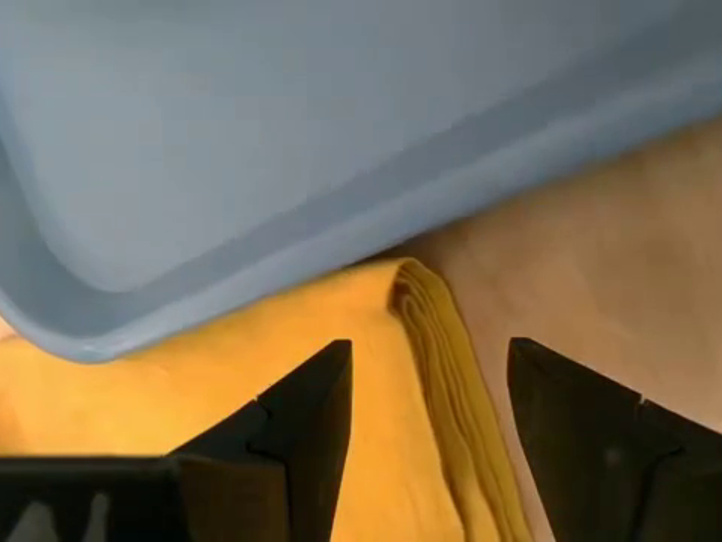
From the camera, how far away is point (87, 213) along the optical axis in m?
0.191

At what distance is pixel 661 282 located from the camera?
4.23 inches

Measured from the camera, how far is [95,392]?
202 mm

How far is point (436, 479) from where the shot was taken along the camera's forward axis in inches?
5.42

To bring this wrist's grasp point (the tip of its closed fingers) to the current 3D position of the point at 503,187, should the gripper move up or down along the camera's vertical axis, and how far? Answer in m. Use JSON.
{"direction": "up", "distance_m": 0.038}

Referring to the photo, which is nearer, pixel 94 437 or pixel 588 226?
pixel 588 226

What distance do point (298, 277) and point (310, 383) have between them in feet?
0.199

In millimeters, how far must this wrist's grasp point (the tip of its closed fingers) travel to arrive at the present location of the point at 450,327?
25

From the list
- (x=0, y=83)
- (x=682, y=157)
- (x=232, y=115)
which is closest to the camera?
(x=682, y=157)

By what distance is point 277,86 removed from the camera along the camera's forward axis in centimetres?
14.3

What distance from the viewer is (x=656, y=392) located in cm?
11.2

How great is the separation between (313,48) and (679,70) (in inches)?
3.53

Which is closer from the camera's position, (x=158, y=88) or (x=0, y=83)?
(x=158, y=88)

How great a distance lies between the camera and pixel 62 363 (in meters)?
0.206

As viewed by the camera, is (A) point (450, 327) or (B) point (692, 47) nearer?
(B) point (692, 47)

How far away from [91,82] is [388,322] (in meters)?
0.139

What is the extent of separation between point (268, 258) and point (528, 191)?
0.240ft

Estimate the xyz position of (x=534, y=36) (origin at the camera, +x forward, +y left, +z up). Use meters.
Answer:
(0.109, -0.039, 0.053)

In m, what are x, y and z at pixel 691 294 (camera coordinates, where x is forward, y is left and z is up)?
(0.105, -0.074, -0.005)

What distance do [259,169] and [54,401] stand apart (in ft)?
0.483

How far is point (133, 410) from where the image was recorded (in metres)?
0.196

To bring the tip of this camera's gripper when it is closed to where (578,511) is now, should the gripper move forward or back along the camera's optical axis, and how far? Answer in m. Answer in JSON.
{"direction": "back", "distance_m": 0.034}

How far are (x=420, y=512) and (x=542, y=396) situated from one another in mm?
78

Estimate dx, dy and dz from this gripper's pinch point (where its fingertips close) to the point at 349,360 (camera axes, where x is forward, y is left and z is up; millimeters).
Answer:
(-13, 17, 2)

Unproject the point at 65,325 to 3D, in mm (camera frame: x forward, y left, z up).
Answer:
(177, 106, -20)

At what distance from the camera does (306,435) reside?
0.067 meters

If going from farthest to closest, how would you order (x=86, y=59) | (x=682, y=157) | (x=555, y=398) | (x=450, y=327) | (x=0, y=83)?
(x=0, y=83)
(x=86, y=59)
(x=450, y=327)
(x=682, y=157)
(x=555, y=398)
